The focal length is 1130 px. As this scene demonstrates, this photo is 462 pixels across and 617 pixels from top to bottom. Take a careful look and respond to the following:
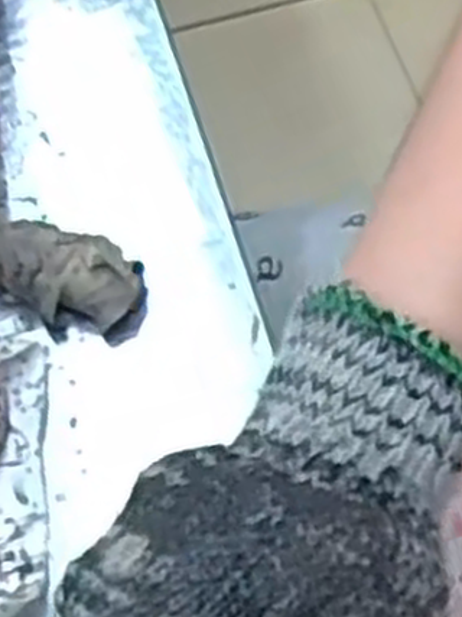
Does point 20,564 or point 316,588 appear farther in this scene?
point 20,564

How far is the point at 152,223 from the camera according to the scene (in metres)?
0.515

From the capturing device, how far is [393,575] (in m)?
0.248

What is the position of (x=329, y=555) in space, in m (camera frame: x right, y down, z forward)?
(0.021, 0.052, 0.245)

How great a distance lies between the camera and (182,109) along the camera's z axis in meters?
0.555

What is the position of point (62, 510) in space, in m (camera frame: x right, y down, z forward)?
(-0.066, 0.079, 0.449)

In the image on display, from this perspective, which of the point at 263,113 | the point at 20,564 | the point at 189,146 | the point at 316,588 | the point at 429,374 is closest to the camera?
the point at 316,588

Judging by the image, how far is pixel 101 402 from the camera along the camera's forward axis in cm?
47.7

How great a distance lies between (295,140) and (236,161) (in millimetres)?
97

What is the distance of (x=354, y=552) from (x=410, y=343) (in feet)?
0.187

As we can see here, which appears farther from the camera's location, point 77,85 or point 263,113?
point 263,113

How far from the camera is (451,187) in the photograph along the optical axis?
11.74 inches

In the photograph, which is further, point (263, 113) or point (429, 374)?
point (263, 113)

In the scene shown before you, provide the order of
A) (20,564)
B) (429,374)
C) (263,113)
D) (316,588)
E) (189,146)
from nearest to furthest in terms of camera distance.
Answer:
(316,588) < (429,374) < (20,564) < (189,146) < (263,113)

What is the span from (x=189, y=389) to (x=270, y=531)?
9.30 inches

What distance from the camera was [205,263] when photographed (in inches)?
19.94

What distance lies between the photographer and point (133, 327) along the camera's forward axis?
49.5cm

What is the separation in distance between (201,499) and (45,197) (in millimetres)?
294

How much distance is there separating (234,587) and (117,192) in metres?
0.309

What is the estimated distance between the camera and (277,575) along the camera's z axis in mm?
243

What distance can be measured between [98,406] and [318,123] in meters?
1.305

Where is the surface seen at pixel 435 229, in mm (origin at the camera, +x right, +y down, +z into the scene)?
(53, -21, 296)

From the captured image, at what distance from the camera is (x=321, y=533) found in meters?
0.246
